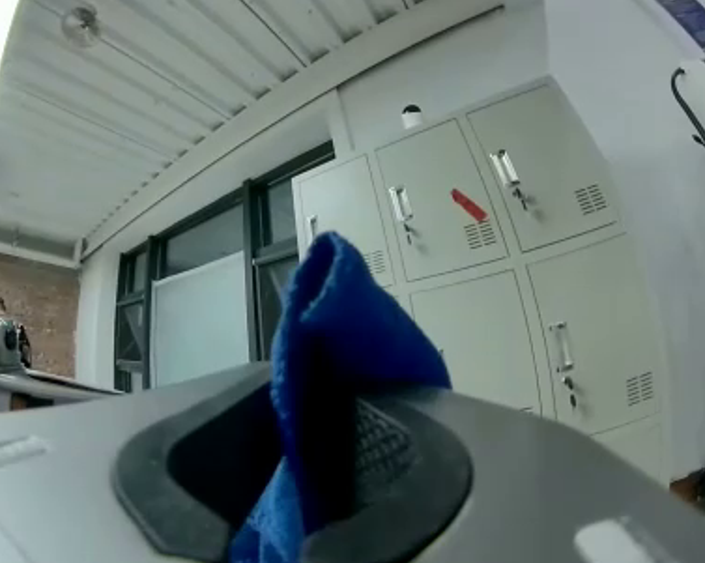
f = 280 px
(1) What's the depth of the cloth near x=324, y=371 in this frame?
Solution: 94 millimetres.
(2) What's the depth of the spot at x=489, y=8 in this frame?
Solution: 1069 millimetres.
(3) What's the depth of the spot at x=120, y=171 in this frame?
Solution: 1805 millimetres.
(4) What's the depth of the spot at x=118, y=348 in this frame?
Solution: 2601 millimetres.
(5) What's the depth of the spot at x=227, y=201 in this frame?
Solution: 2140 millimetres.
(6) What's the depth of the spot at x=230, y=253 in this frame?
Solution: 2110 millimetres.
